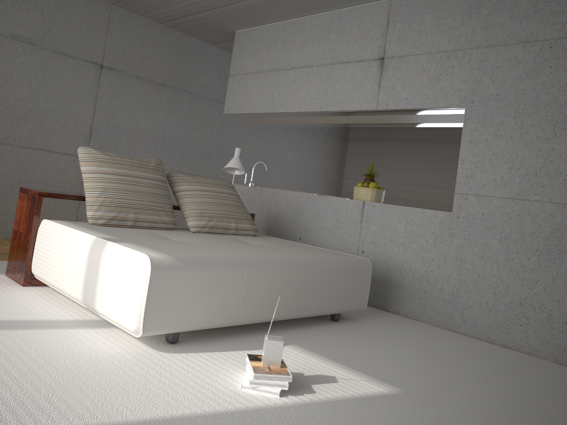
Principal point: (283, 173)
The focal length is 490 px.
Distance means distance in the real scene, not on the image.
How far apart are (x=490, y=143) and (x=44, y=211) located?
16.8 feet

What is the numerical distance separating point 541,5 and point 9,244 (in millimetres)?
5730

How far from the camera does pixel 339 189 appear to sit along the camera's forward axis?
10.2 m

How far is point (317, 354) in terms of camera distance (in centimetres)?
302

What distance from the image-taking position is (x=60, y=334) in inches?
107

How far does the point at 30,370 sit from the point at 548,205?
3.65m

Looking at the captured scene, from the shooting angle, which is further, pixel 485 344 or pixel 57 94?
pixel 57 94

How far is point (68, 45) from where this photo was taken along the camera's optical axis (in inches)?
240

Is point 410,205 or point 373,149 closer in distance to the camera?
point 410,205

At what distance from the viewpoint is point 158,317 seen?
265 centimetres

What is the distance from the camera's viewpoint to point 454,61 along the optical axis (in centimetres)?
453

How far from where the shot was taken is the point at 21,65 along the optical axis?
573 centimetres

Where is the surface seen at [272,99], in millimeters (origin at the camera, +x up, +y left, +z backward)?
(930, 136, -6148)

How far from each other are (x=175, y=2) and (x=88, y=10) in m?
1.17

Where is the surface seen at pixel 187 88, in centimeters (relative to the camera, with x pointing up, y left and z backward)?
(129, 144, -740)

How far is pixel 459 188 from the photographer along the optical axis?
4328mm

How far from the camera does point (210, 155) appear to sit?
778 cm

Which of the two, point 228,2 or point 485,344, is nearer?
point 485,344

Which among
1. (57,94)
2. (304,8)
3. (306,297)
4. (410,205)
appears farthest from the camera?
(410,205)

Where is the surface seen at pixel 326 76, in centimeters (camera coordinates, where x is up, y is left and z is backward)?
(110, -50, -558)

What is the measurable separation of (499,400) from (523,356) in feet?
3.99

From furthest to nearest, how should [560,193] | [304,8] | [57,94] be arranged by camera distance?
[57,94]
[304,8]
[560,193]

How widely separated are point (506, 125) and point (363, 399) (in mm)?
2733
